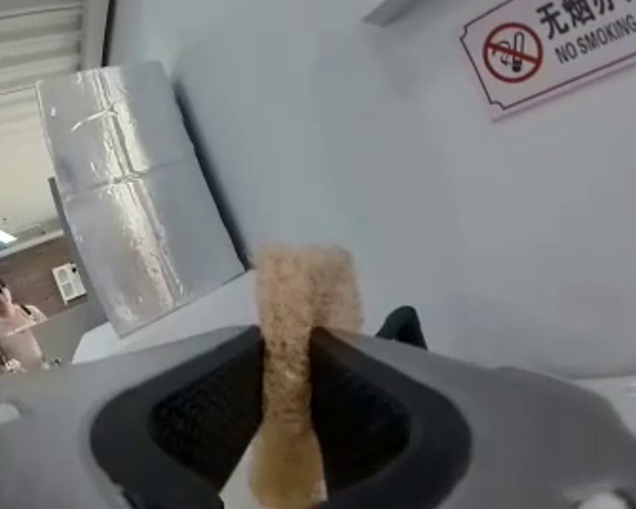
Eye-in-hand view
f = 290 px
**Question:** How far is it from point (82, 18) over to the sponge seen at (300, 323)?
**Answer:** 209.7 cm.

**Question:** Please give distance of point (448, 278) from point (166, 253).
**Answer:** 60.2 cm.

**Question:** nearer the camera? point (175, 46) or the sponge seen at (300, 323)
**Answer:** The sponge seen at (300, 323).

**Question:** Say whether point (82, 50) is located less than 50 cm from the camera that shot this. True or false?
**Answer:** False.

